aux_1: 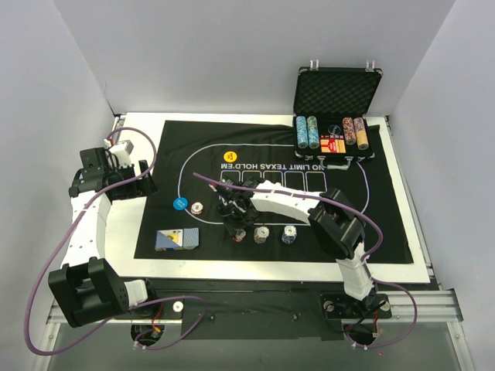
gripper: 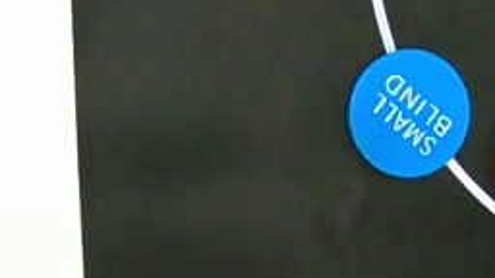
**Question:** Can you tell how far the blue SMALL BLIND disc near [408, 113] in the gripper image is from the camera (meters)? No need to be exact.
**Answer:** 0.30 metres

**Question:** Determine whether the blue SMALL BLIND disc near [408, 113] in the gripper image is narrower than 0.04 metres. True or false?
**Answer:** false

